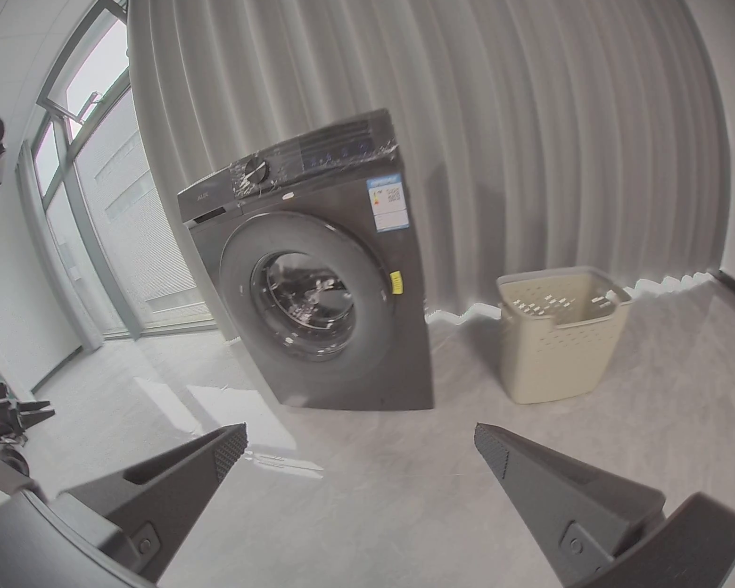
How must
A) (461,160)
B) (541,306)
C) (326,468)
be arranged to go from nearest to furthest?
1. (326,468)
2. (541,306)
3. (461,160)

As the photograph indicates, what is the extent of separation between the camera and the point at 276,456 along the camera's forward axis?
686 millimetres

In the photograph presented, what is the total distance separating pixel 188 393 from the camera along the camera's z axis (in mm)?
1061

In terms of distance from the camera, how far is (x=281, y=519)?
0.490 meters

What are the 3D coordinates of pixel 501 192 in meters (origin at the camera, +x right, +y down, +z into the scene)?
(0.554, -0.419, 0.904)

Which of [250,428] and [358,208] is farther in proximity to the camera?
[250,428]

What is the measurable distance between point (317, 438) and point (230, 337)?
3.394ft

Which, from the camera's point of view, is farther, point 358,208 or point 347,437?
point 347,437

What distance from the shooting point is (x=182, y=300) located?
172.4cm

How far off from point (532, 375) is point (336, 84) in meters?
1.194

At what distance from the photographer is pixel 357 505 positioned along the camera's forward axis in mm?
515

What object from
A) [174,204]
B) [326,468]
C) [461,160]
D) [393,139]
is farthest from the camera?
[174,204]

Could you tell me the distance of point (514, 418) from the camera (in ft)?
2.101

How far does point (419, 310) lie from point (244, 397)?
0.896 metres

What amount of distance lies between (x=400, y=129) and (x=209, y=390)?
1.482 metres

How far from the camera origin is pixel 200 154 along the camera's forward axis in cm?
96.0

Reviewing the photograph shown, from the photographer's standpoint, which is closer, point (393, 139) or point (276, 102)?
point (393, 139)

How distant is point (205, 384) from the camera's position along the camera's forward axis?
3.640 feet

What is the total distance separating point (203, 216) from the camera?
1.791 ft

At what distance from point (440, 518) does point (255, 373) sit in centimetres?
101.7

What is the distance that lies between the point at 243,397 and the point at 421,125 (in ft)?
4.463

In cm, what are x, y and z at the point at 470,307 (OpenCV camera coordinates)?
(51.3, 6.2, 117.1)

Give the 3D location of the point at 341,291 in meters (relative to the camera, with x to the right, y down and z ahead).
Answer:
(-0.068, -0.008, 0.637)
